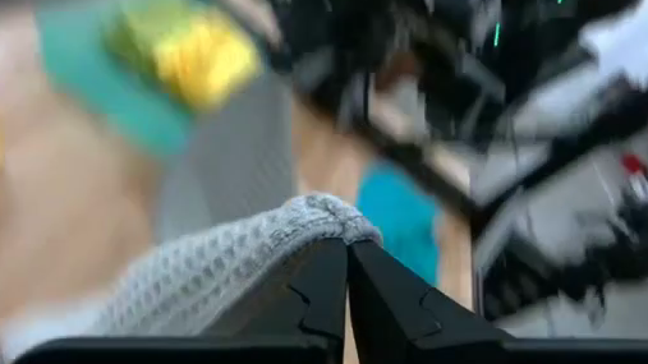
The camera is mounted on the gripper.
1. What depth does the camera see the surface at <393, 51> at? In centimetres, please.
28.8 centimetres
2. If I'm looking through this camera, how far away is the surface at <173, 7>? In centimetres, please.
58.5 centimetres
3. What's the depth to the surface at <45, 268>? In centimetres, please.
32.7 centimetres
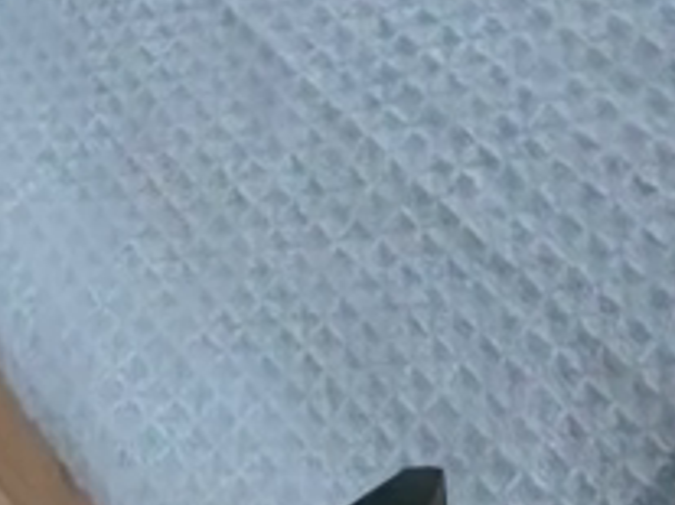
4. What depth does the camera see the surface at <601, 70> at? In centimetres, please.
19.6 centimetres
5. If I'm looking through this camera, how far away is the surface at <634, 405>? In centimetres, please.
17.8 centimetres
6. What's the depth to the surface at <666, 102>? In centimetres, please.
18.6 centimetres
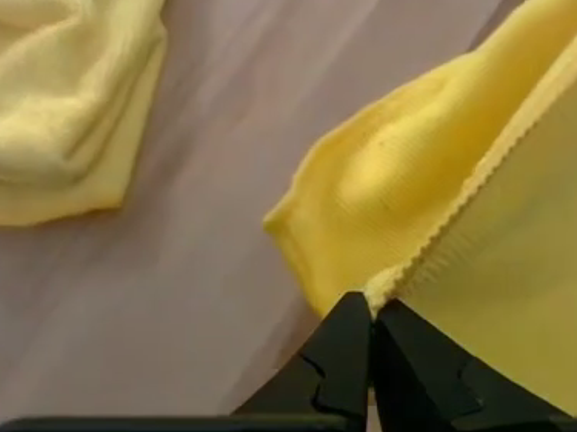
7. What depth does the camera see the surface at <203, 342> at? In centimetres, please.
18.1 centimetres
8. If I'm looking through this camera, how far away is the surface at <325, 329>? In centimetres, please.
8.3 centimetres
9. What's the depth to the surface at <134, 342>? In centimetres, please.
18.1 centimetres
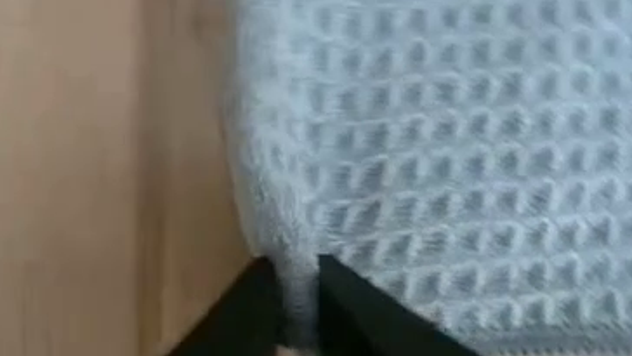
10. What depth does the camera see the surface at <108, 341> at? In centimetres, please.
10.5 centimetres
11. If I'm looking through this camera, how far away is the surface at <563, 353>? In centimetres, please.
11.6 centimetres
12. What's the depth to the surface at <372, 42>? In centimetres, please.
11.7 centimetres
